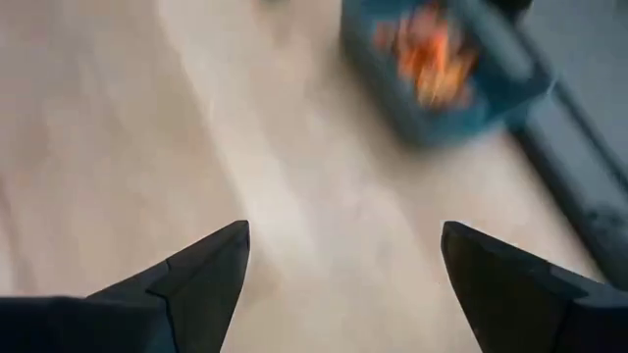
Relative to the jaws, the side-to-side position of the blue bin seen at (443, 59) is 0.124 m to the right.
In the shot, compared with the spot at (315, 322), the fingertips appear higher.
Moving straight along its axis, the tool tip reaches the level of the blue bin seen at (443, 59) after 0.260 m.
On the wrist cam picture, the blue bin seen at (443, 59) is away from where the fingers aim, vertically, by 0.056 m up.
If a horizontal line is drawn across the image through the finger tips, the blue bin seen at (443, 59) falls above it.
